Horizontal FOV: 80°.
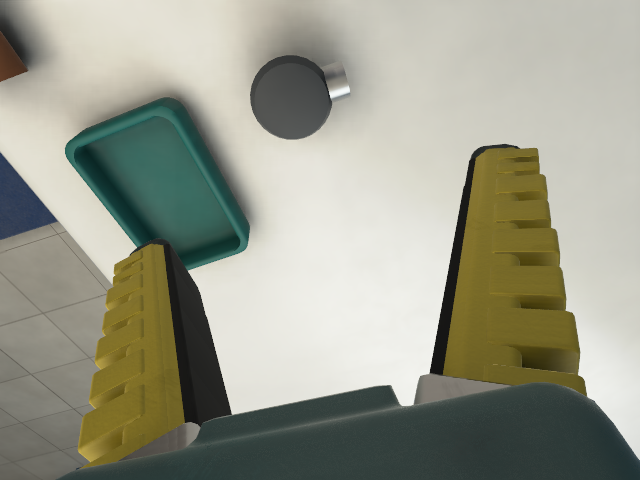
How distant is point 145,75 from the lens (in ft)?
0.814

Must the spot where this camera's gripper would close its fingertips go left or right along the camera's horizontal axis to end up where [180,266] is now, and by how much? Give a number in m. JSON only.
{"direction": "left", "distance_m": 0.050}

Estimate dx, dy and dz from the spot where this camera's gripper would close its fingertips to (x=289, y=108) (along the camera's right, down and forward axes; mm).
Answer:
(-18, -74, 88)

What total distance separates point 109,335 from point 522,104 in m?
0.296

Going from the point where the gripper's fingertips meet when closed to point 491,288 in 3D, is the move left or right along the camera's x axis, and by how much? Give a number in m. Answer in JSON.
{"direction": "right", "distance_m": 0.032}

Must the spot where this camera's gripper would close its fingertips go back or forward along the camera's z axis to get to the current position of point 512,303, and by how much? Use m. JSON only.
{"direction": "back", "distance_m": 0.071}

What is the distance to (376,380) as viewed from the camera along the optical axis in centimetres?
45.4

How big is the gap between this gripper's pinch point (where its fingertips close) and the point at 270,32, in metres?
0.163

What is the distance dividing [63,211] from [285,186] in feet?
0.567

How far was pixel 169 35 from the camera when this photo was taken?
0.776 feet

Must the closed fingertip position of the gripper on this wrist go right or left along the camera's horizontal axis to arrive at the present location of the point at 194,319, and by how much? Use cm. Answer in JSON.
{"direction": "left", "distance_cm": 3.8}

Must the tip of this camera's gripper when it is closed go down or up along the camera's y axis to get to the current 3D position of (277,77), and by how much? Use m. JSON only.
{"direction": "up", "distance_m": 0.088}

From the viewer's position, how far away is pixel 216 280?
34.9 cm

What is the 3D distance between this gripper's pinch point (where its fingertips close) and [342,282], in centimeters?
22.7

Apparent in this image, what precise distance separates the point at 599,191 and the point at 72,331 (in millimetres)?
1872

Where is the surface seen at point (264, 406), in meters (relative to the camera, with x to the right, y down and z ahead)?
(-0.067, 0.202, 0.466)

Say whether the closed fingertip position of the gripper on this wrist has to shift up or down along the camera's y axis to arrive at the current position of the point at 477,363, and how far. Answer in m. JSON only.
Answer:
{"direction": "down", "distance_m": 0.024}

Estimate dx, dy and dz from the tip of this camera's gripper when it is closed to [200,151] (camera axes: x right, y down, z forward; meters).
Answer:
(-0.080, -0.055, 0.116)

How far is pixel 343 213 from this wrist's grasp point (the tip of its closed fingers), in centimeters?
18.1

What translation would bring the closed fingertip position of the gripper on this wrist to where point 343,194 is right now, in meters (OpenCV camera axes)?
(0.019, -0.032, 0.168)
